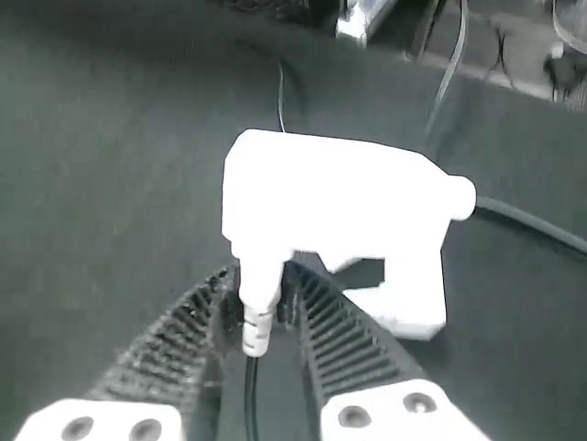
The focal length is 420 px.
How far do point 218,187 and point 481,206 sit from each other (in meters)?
0.144

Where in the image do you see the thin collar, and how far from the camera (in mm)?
(259, 313), 117 mm

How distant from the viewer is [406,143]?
240mm

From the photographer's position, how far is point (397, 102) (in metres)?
0.252

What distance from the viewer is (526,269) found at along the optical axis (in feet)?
0.692

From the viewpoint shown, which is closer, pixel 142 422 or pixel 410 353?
pixel 142 422

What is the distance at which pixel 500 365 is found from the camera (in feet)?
0.640

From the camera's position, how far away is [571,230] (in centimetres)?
21.8

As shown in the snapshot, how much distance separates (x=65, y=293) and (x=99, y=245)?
0.029 metres

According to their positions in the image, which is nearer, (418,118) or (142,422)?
(142,422)

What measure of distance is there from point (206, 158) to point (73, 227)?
8.2cm

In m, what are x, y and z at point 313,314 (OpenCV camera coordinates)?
(0.006, 0.025, 0.102)

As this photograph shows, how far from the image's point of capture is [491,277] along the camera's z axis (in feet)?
0.690

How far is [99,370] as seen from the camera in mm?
201

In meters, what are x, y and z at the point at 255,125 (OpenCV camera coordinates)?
(-0.020, -0.053, 0.250)

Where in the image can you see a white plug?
(330, 193)

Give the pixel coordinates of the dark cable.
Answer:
[530, 220]

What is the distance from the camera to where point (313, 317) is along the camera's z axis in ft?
0.333

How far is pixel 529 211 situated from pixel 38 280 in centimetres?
26.1
